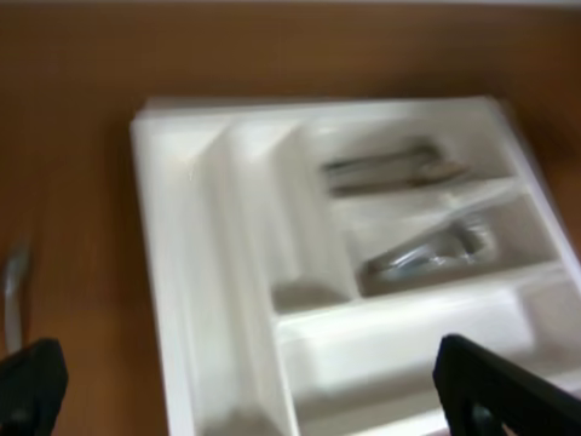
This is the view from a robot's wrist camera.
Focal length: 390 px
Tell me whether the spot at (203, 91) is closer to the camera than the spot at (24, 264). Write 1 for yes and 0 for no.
0
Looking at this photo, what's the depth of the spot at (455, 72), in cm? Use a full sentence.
Looking through the camera, the spot at (455, 72) is about 57.0 cm away.
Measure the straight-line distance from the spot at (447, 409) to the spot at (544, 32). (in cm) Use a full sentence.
The estimated distance from the spot at (544, 32) to the spot at (447, 409) is 75.6 cm.
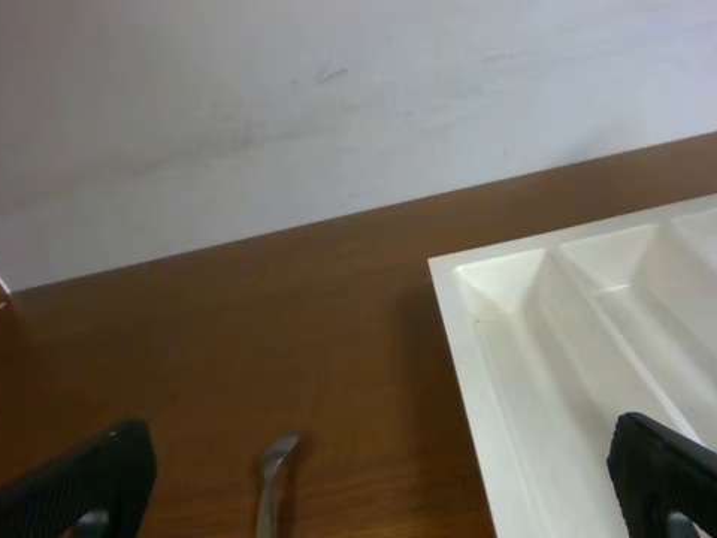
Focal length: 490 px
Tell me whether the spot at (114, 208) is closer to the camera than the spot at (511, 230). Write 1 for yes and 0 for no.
0
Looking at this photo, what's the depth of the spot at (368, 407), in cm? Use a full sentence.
Looking through the camera, the spot at (368, 407) is about 33.5 cm away.
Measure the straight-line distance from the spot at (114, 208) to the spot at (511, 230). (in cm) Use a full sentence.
The estimated distance from the spot at (511, 230) to the spot at (114, 208) is 48.0 cm.
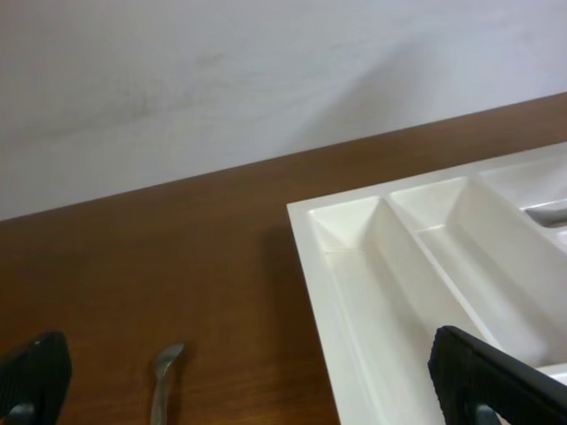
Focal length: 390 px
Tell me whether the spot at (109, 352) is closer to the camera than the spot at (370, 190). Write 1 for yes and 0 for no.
1
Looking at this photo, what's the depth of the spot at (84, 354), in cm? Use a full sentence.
Looking through the camera, the spot at (84, 354) is about 33.0 cm away.
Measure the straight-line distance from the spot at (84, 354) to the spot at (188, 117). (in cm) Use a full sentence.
The estimated distance from the spot at (188, 117) to the spot at (84, 354) is 36.5 cm.
